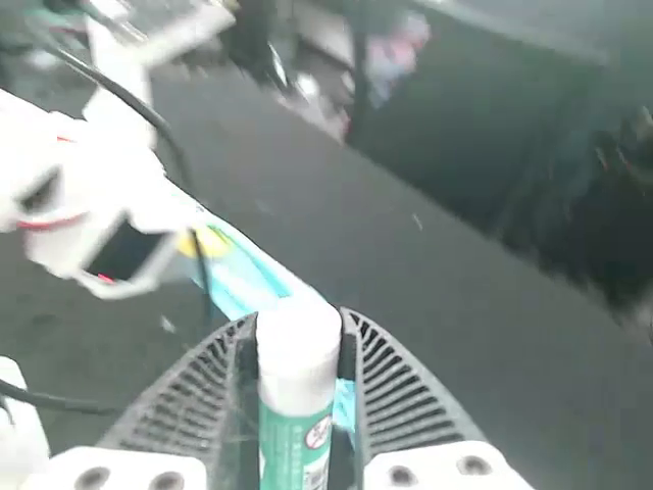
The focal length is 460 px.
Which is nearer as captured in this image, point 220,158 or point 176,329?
point 176,329

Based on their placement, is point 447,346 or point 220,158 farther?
point 220,158

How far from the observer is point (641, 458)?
356 mm

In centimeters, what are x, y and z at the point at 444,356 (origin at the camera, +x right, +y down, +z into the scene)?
(10.7, 9.9, 40.0)

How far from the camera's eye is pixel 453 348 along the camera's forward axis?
40.8 cm

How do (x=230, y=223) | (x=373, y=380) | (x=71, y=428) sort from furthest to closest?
1. (x=230, y=223)
2. (x=71, y=428)
3. (x=373, y=380)

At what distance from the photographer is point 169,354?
0.366 meters

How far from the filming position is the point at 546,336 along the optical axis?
432 mm

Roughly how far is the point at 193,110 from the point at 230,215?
227 millimetres

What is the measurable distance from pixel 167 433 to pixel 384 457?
0.038 metres

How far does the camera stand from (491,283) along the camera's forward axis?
472 mm

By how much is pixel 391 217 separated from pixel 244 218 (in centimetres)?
16.6

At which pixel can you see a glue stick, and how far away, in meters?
(296, 358), 0.108 meters

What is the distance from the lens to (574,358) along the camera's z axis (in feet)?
1.371

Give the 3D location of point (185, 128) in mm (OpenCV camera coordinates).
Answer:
(-177, -149, 608)

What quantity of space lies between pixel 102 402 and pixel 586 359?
0.404 m

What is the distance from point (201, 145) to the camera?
0.585 meters

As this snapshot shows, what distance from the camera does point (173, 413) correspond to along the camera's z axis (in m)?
0.086
